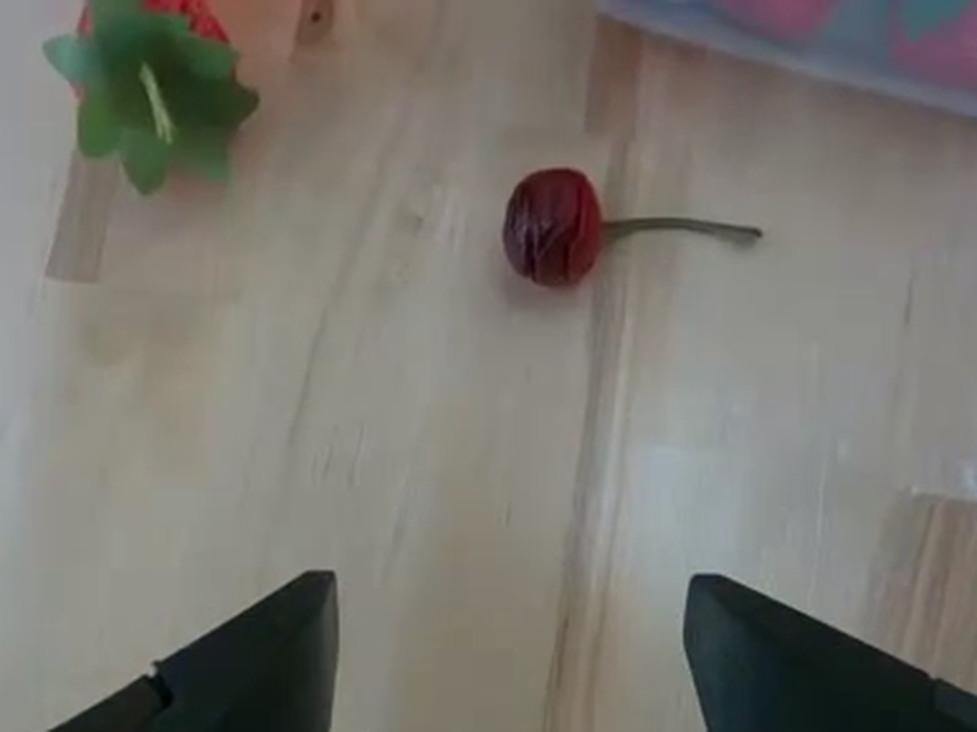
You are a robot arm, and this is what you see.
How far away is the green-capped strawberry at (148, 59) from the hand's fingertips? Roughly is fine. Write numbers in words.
Twelve centimetres.
